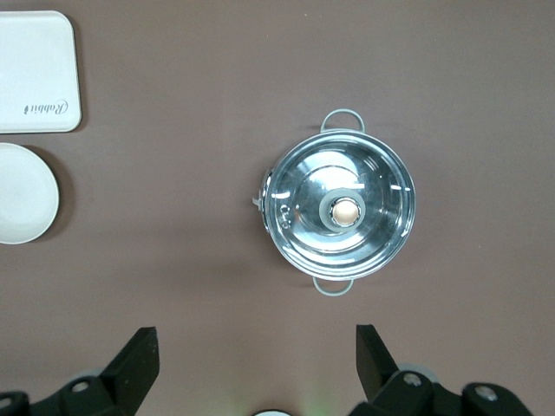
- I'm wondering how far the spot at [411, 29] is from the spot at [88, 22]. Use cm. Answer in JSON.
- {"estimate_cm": 61.0}
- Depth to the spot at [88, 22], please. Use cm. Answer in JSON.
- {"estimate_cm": 63.1}
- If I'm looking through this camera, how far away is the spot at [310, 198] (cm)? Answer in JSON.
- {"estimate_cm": 62.3}
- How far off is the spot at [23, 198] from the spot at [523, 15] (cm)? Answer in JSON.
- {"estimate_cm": 102.6}
